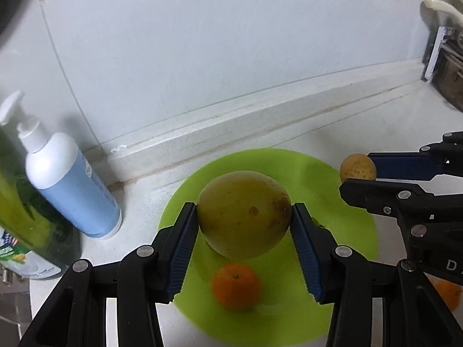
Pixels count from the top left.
A string stretched from the big yellow-green fruit at column 243, row 209 to the orange at column 235, row 284 would measure 9.8 centimeters.
The camera sees the green plate at a depth of 15.5 centimeters.
The real width of the big yellow-green fruit at column 243, row 209 is roughly 4.5 centimeters.
The distance between the lens and the orange at column 235, row 284 is 15.6 centimeters.
